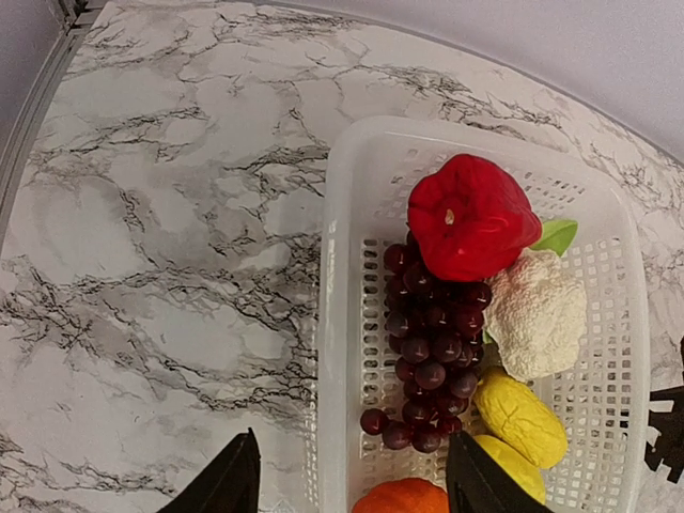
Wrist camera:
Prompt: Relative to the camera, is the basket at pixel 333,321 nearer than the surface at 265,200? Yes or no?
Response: yes

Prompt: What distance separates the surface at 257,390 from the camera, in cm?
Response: 25 cm

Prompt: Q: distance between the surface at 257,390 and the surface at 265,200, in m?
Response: 0.15 m

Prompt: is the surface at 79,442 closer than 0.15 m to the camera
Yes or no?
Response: no

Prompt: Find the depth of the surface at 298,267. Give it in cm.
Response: 27 cm

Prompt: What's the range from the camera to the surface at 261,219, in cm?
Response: 28 cm

